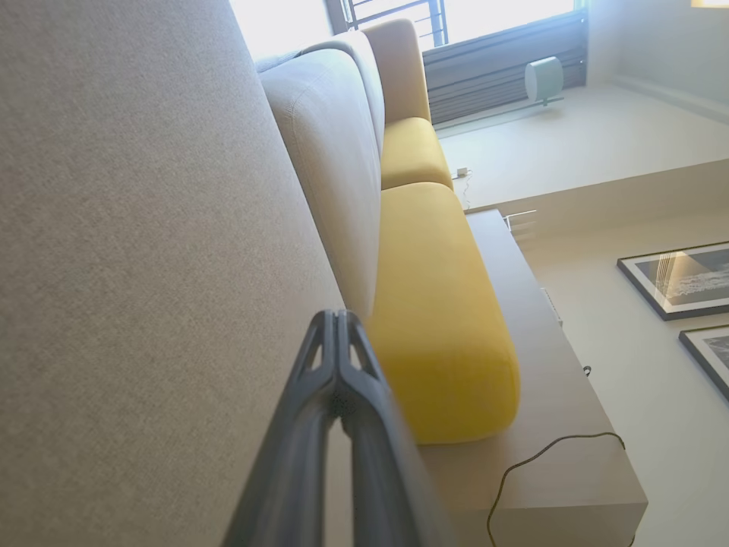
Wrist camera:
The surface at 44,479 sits 4.6 inches from the camera.
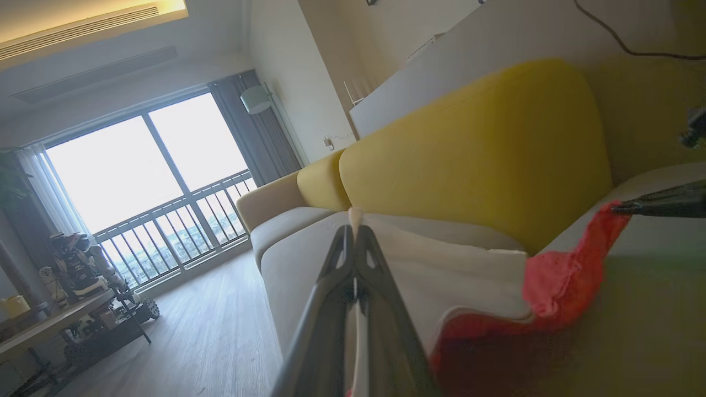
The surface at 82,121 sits 109.1 inches from the camera.
